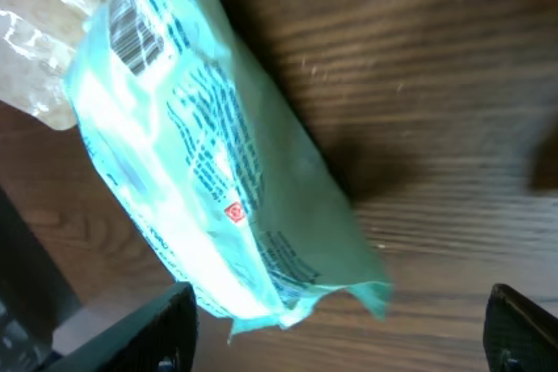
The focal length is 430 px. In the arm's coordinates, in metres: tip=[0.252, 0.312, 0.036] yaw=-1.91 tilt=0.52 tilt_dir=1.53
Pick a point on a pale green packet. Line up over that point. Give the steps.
Pale green packet: pixel (206, 159)
Where the gripper would land: (414, 190)
Offset right in the image ≈ -0.049 m
Offset up in the image ≈ 0.016 m
Image right, in the arm's axes = (cos(yaw), sin(yaw)) = (cos(-1.91), sin(-1.91)) = (-0.333, -0.943)
Image up, in the arm's axes = (-sin(yaw), cos(yaw)) = (0.943, -0.333)
Move = offset right × image right + offset up × image up = -0.049 × (-0.333, -0.943) + 0.016 × (0.943, -0.333) = (0.031, 0.041) m
Goal = tip + move = (0.252, 0.312) + (0.031, 0.041) = (0.283, 0.353) m
Distance to move = √(0.031² + 0.041²) = 0.051 m
Already lined up (within 0.02 m)? 0.051 ≥ 0.02, so no
